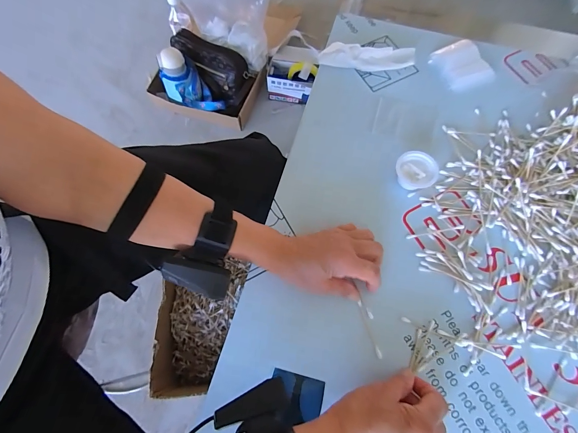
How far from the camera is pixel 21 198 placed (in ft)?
0.764

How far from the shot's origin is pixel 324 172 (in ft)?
1.441

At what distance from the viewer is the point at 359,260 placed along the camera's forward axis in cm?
32.8

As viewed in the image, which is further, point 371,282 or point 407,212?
point 407,212

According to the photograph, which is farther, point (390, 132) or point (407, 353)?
point (390, 132)

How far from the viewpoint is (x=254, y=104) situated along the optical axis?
1058 millimetres

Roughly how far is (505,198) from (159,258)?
44.0cm

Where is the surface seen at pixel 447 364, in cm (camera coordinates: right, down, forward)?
(18.2, 17.1, 34.3)

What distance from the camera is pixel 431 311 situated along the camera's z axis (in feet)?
1.186

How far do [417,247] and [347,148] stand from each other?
0.172 metres

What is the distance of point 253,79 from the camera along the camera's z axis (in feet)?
3.118

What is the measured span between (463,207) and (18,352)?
1.691 feet

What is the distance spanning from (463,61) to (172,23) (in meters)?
0.858

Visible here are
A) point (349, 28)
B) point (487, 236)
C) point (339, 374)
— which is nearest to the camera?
point (339, 374)

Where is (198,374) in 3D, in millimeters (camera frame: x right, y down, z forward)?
(-211, 369, 697)

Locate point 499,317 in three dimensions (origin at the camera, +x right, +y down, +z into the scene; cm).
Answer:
(25.1, 12.1, 35.7)

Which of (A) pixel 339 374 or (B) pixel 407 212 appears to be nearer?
(A) pixel 339 374

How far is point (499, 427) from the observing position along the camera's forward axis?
322 mm

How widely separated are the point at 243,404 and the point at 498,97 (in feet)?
1.803

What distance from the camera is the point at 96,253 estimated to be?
0.345m

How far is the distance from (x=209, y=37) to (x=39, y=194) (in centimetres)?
85.5

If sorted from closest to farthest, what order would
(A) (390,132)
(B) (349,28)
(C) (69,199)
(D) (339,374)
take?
(C) (69,199), (D) (339,374), (A) (390,132), (B) (349,28)

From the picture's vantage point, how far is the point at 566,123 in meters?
0.410
